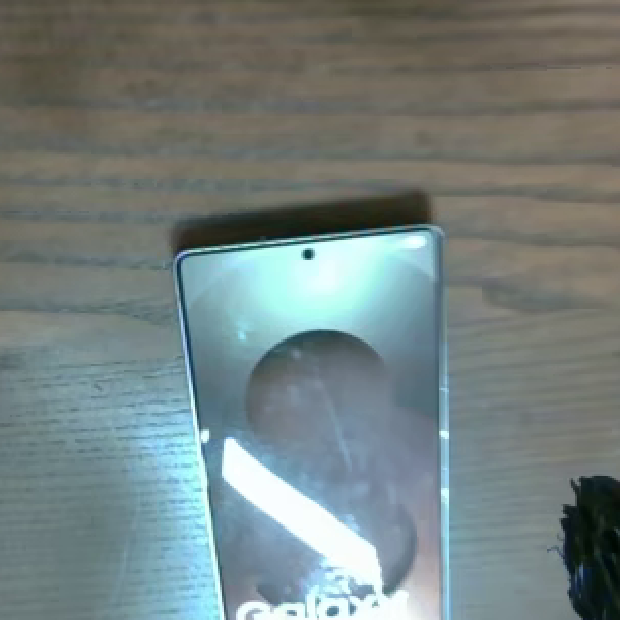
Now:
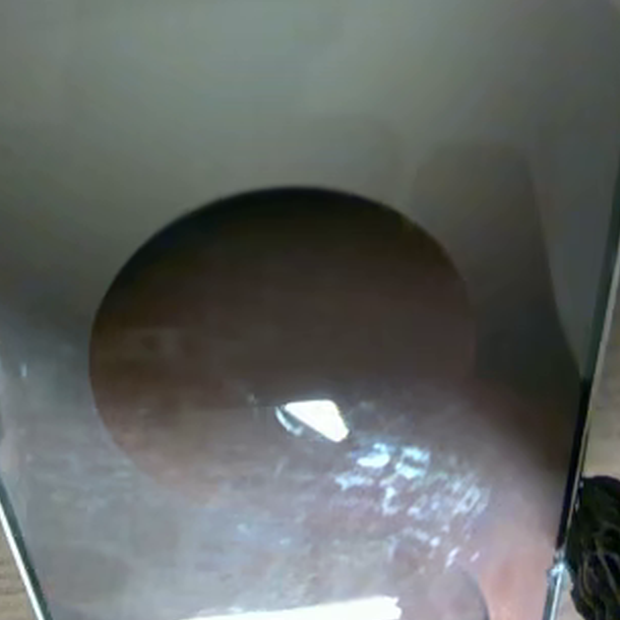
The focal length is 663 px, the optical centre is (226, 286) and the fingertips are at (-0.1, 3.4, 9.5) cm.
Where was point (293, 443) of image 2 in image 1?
[322, 434]
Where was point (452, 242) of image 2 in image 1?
[383, 353]
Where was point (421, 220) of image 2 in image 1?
[368, 341]
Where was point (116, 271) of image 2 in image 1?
[258, 360]
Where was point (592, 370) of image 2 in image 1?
[439, 405]
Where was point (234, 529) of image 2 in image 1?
[299, 475]
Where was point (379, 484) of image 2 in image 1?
[359, 456]
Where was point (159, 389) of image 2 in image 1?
[270, 408]
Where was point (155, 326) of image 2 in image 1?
[270, 383]
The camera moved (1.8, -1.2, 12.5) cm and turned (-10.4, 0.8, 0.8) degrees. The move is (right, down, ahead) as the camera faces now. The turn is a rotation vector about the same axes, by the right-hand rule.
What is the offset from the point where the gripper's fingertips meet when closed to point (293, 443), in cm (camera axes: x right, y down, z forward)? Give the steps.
Same point in image 1: (322, 434)
Lens distortion: small
Without the rotation = (322, 434) rotated by (10.4, -0.8, -0.8) degrees = (312, 310)
Parallax in y = 310 − 443 = -133 px
Pixels from centre = 310 − 286 = 24 px
Depth = (focal length × move down − pixels from centre × move ahead) / parallax = (663 × (-1.2) − 24 × 12.5) / (-133) = (-795.6 − 300) / (-133) = -1095.6 / (-133) = 8.2 cm
Right of the camera = (x − centre x) × depth / focal length = (293 − 226) × 8.2 / 663 = 0.8 cm
Down from the camera = (y − centre y) × depth / focal length = (443 − 286) × 8.2 / 663 = 1.9 cm
Offset = (right, down, depth) − fingertips = (0.8, 1.9, 8.2) − (-0.1, 3.4, 9.5) = (0.9, -1.5, -1.3) cm
Between the fingers? no
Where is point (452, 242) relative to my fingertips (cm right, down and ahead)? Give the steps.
Same point in image 1: (383, 353)
Lens distortion: small
Without the rotation = (383, 353) rotated by (10.4, -0.8, -0.8) degrees = (373, 230)
Parallax in x = 373 − 452 = -79 px
Pixels from centre = 373 − 226 = 147 px
Depth = (focal length × move right − pixels from centre × move ahead) / parallax = (663 × 1.8 − 147 × 12.5) / (-79) = (1193.4 − 1837.5) / (-79) = -644.1 / (-79) = 8.2 cm
Right of the camera = (x − centre x) × depth / focal length = (452 − 226) × 8.2 / 663 = 2.8 cm
Down from the camera = (y − centre y) × depth / focal length = (242 − 286) × 8.2 / 663 = -0.5 cm
Offset = (right, down, depth) − fingertips = (2.8, -0.5, 8.2) − (-0.1, 3.4, 9.5) = (2.9, -3.9, -1.3) cm
Between the fingers? no
